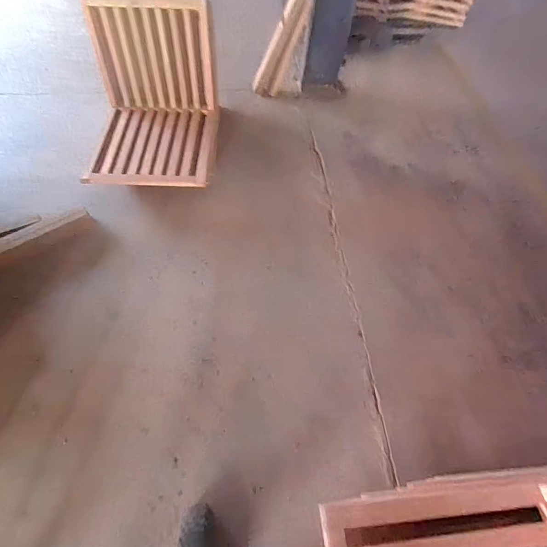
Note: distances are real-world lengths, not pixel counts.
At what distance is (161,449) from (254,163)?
1.36 meters

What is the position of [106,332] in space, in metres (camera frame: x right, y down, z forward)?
(-0.750, 0.261, 1.484)

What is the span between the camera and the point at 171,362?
138.8 cm

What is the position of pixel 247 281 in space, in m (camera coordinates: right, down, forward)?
(-0.130, 0.034, 1.613)

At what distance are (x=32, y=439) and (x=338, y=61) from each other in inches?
93.83

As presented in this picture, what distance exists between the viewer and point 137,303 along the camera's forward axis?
60.91 inches

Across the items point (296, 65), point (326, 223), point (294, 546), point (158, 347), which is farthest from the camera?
point (296, 65)

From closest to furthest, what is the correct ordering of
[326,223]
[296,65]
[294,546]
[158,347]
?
[294,546] < [158,347] < [326,223] < [296,65]

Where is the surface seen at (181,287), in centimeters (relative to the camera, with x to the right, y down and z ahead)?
(-42.8, 6.3, 154.5)

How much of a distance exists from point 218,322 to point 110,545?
80.9 cm

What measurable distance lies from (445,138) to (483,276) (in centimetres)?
90.0

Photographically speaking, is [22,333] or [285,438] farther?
[22,333]

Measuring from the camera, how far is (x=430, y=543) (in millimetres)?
855

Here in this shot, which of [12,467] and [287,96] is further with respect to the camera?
[287,96]

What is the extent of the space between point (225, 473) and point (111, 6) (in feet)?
6.21

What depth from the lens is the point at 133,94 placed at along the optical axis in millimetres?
1621

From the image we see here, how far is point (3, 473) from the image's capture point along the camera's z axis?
1.16 metres

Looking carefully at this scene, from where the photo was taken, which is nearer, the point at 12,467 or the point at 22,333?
the point at 12,467

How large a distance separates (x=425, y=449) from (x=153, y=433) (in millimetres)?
1009

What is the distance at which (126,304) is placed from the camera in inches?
60.94

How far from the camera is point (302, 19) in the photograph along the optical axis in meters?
1.77

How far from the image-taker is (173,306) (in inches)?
59.63

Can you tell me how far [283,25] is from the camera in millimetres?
1784
